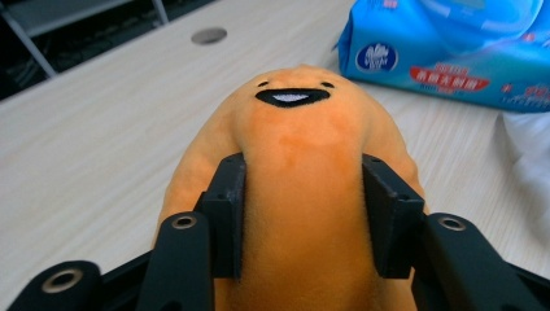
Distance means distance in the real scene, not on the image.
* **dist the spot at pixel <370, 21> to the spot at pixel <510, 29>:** 10.9 centimetres.
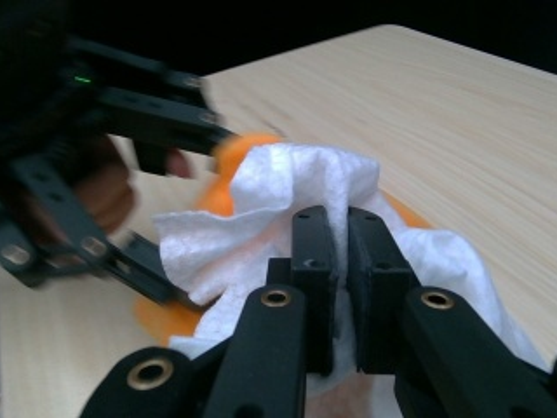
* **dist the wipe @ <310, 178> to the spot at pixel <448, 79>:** 41.9 centimetres.
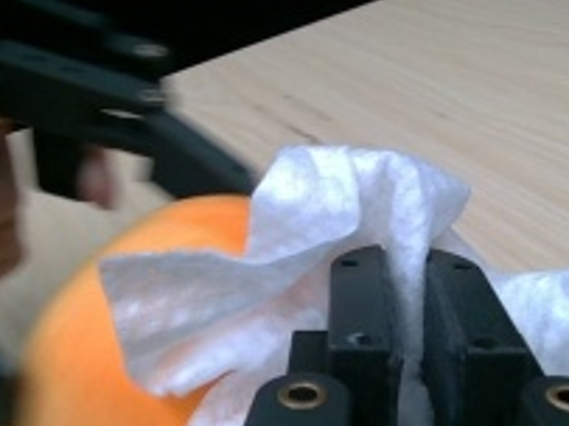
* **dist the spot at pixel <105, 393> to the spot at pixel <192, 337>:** 1.7 centimetres.
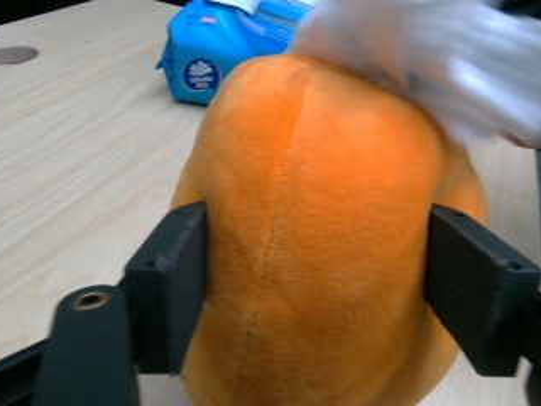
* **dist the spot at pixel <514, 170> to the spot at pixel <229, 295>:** 31.1 centimetres.
